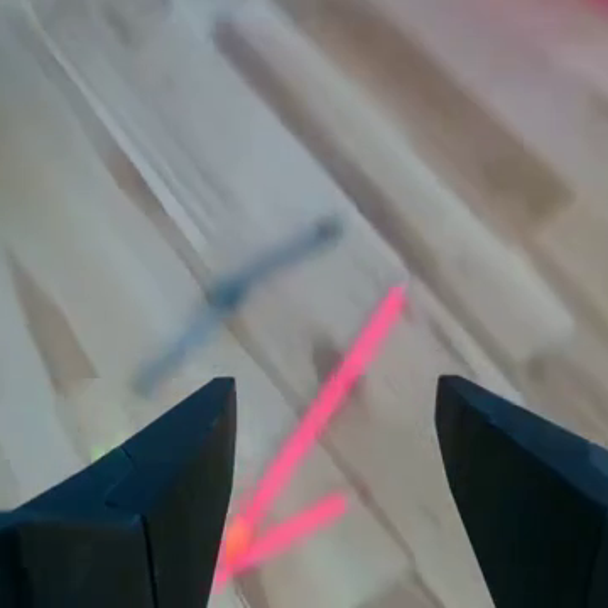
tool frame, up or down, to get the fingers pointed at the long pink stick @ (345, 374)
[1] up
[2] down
2
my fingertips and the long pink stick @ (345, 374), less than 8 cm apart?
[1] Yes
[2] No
2
